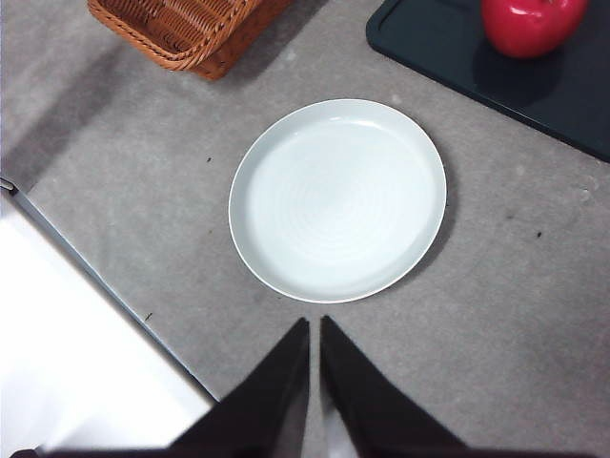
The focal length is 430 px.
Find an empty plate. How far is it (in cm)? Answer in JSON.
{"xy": [338, 199], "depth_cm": 37.3}
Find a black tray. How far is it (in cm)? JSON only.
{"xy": [457, 57], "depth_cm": 38.9}
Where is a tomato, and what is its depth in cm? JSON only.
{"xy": [531, 23], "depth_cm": 32.5}
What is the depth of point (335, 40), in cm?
43.7
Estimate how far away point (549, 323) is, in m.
0.303
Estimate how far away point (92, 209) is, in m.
0.442
